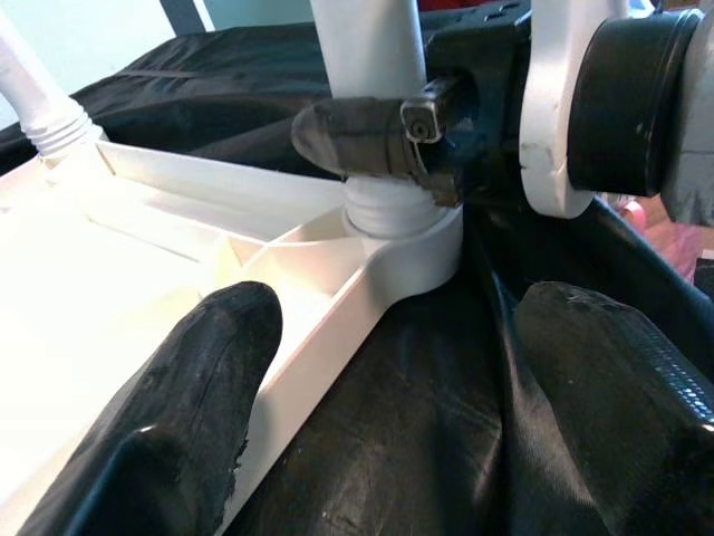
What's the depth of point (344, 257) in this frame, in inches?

~7.0 in

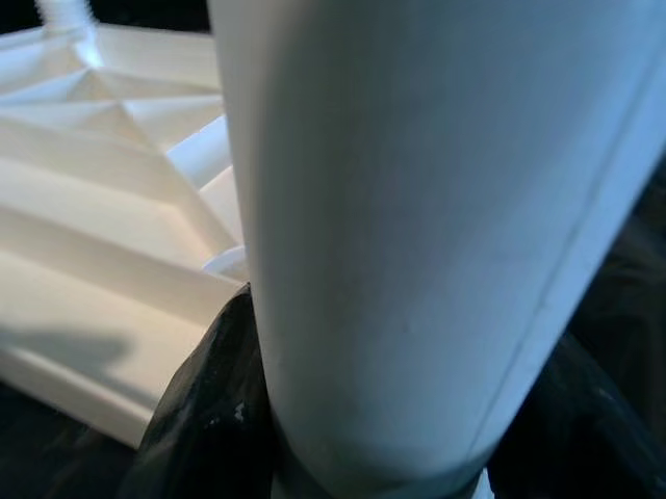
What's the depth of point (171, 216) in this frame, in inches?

~7.6 in

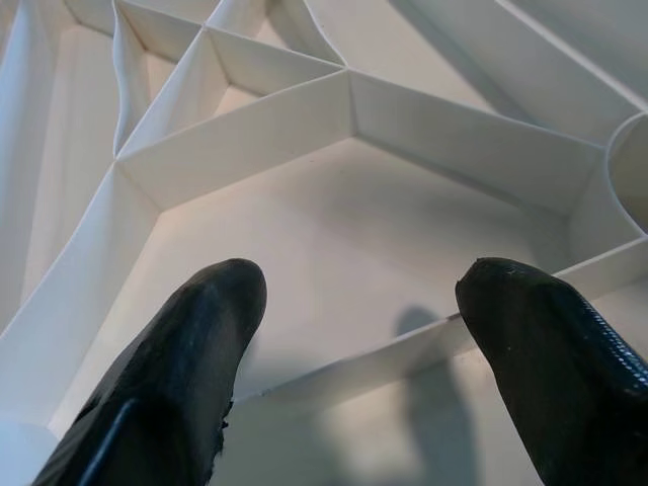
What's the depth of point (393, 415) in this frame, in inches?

~4.6 in

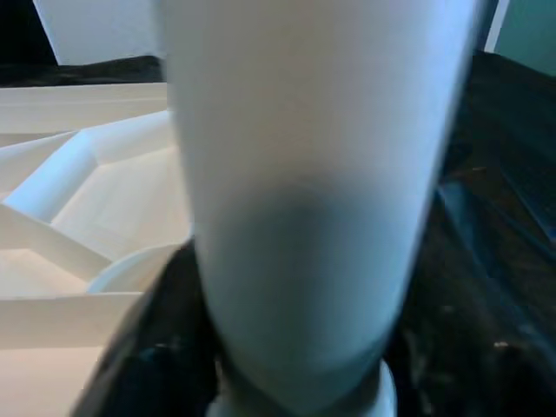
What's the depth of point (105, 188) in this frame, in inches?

~9.5 in

